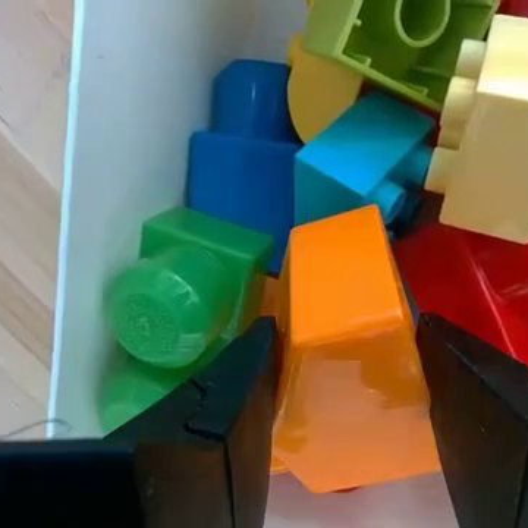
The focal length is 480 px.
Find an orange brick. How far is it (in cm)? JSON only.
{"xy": [341, 345], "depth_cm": 8.7}
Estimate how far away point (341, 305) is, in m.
0.09
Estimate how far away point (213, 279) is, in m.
0.12
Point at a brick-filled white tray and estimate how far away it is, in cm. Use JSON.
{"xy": [72, 220], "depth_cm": 9.5}
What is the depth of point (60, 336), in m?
0.10
